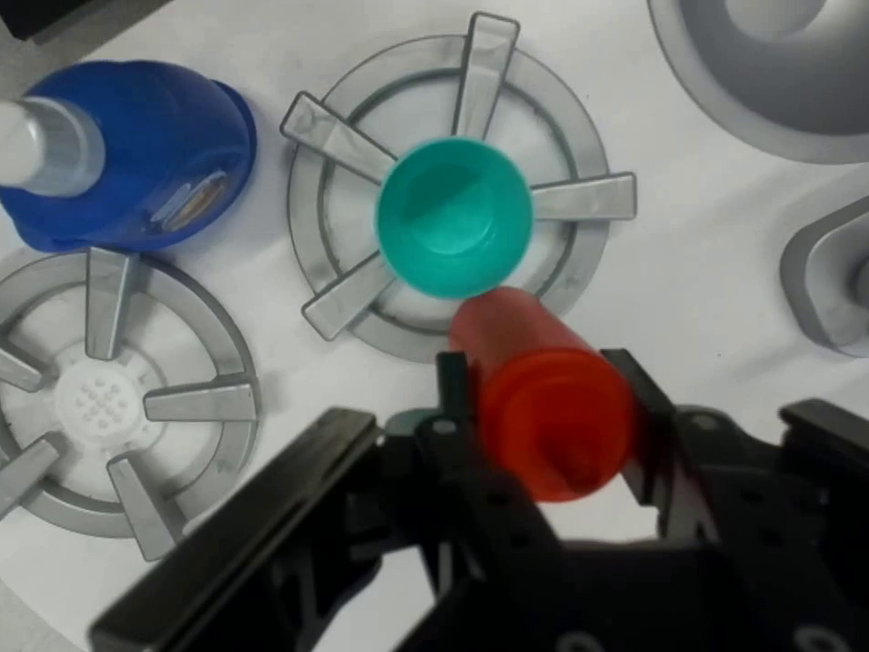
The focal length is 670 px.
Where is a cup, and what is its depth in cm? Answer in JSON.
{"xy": [453, 212], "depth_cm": 20.9}
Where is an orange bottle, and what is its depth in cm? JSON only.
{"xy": [554, 396], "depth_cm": 14.4}
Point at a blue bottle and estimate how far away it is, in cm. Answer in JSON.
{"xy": [114, 155], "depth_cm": 18.0}
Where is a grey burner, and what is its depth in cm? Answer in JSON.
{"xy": [101, 374], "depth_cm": 28.6}
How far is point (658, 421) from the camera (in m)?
0.136
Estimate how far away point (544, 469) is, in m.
0.145
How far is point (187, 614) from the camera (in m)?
0.082
